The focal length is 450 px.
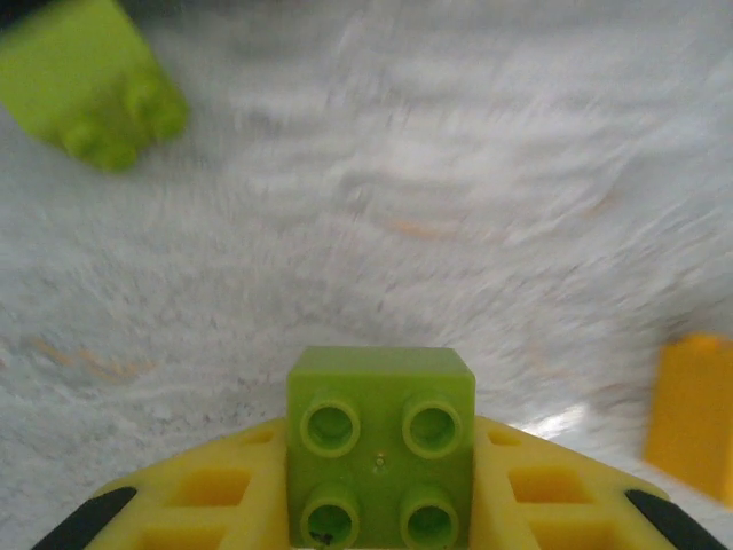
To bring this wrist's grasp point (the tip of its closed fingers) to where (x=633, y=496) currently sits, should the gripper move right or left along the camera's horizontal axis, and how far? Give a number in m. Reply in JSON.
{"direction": "right", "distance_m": 0.034}

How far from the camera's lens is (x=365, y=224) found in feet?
0.44

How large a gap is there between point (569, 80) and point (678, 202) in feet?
0.17

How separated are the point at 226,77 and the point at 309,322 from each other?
0.246 ft

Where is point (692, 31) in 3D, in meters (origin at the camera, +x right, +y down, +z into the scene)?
(0.105, -0.080, 0.146)

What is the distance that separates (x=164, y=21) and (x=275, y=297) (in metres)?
0.09

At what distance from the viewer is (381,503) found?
74 mm

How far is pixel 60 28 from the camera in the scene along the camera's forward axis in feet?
0.31

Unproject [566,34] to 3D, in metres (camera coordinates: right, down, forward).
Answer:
(0.062, -0.077, 0.141)

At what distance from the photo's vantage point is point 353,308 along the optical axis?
0.13m

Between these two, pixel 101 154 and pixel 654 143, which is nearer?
pixel 101 154

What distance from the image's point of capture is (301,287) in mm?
130

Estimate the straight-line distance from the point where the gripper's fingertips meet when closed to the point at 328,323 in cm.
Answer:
4.6

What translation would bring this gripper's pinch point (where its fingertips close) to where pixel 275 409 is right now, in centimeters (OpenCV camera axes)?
(-2.9, 0.3, 3.6)

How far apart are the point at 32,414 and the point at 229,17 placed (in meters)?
0.12

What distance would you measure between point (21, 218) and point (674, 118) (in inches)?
7.85

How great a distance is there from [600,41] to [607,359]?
101mm

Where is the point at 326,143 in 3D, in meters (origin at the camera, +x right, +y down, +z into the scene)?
(-0.013, -0.039, 0.132)

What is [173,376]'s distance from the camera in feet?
0.41

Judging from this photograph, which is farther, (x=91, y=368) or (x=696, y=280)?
(x=696, y=280)

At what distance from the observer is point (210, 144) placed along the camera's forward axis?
128 millimetres

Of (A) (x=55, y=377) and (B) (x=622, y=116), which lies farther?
(B) (x=622, y=116)

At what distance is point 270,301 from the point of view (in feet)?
0.42

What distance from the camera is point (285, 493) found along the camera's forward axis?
0.204 feet

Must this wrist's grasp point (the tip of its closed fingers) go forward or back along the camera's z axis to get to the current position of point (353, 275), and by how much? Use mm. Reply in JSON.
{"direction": "forward", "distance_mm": 39}
